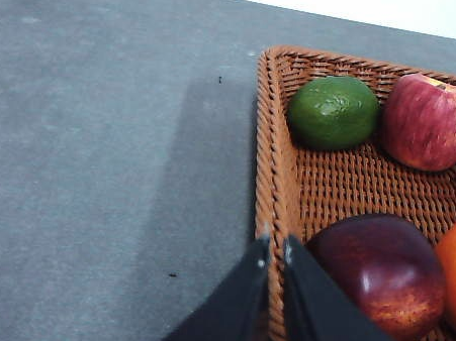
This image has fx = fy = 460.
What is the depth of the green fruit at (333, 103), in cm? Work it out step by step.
Actual span ≈ 5.7 cm
Edge pixels: (333, 76), (333, 149)
Span in pixels = 149 - 76 = 73 px
Depth = focal length * actual span / span in pixels = 460 * 5.7 / 73 = 35.9 cm
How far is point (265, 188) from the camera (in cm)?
23.4
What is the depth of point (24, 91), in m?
0.378
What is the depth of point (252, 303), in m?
0.090
